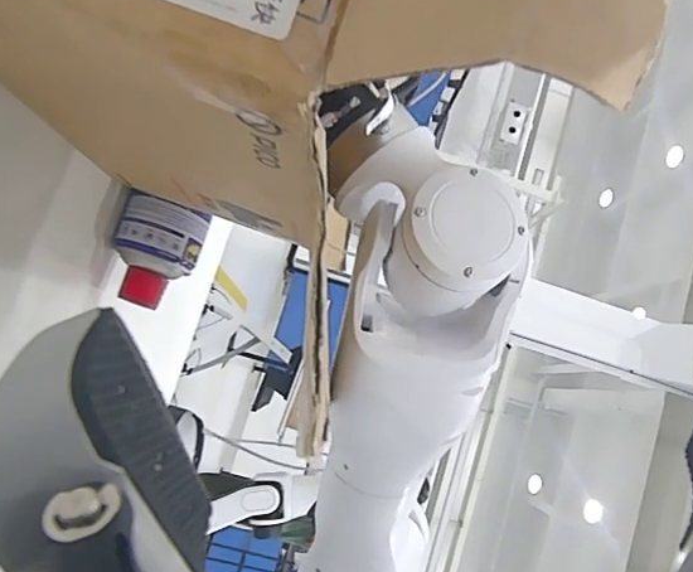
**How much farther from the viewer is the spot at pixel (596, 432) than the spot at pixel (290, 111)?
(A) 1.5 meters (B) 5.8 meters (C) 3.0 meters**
(B) 5.8 meters

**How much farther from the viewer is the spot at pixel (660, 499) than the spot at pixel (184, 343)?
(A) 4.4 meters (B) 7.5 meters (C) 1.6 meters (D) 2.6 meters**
(A) 4.4 meters

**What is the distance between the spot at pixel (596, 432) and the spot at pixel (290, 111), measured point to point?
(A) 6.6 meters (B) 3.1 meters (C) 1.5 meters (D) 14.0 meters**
(A) 6.6 meters

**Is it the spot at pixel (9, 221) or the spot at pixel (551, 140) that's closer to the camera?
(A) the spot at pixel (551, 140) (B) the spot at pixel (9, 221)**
(B) the spot at pixel (9, 221)

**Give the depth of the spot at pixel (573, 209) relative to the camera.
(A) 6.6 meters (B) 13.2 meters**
(A) 6.6 meters

